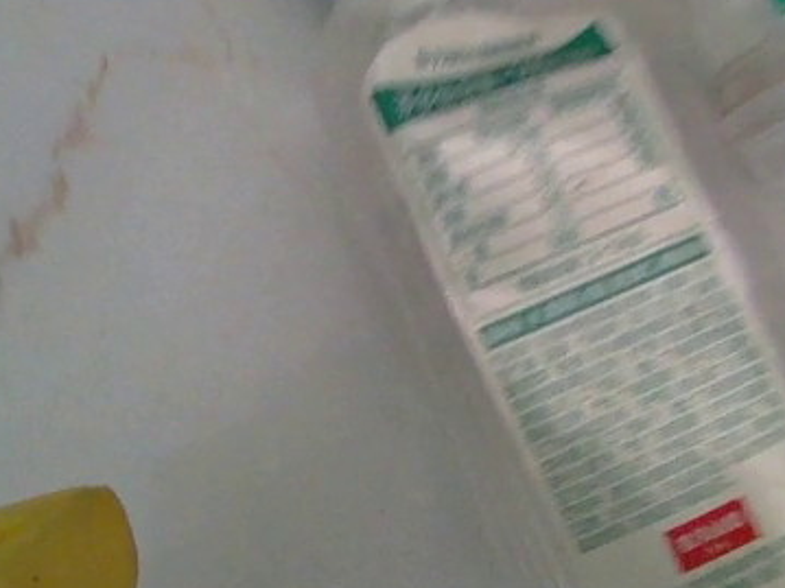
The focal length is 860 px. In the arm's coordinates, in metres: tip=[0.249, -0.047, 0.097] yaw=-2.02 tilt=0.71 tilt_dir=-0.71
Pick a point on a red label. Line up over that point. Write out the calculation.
Red label: at (724, 530)
Going straight down, the gripper lands at: (424, 481)
Error right in the picture ~ 0.035 m
Error up in the picture ~ -0.003 m
Picture right, in the arm's axes = (cos(yaw), sin(yaw)) = (cos(-2.02), sin(-2.02)) = (-0.434, -0.901)
Picture up, in the arm's axes = (-sin(yaw), cos(yaw)) = (0.901, -0.434)
Move = error right * picture right + error up * picture up = 0.035 * (-0.434, -0.901) + (-0.003) * (0.901, -0.434) = (-0.018, -0.030) m
Goal = tip + move = (0.249, -0.047) + (-0.018, -0.030) = (0.231, -0.077) m
Length of the move = sqrt((-0.018)**2 + (-0.030)**2) = 0.035 m
Lined up before moving (within 0.02 m)? 0.035 >= 0.02, so no
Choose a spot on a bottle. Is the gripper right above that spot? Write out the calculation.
Bottle: at (582, 311)
Going straight down, the gripper lands at: (424, 481)
Error right in the picture ~ 0.016 m
Error up in the picture ~ 0.028 m
Picture right, in the arm's axes = (cos(yaw), sin(yaw)) = (cos(-2.02), sin(-2.02)) = (-0.434, -0.901)
Picture up, in the arm's axes = (-sin(yaw), cos(yaw)) = (0.901, -0.434)
Move = error right * picture right + error up * picture up = 0.016 * (-0.434, -0.901) + 0.028 * (0.901, -0.434) = (0.018, -0.027) m
Goal = tip + move = (0.249, -0.047) + (0.018, -0.027) = (0.267, -0.074) m
Length of the move = sqrt(0.018**2 + (-0.027)**2) = 0.032 m
Lined up (within 0.02 m)? 0.032 >= 0.02, so no
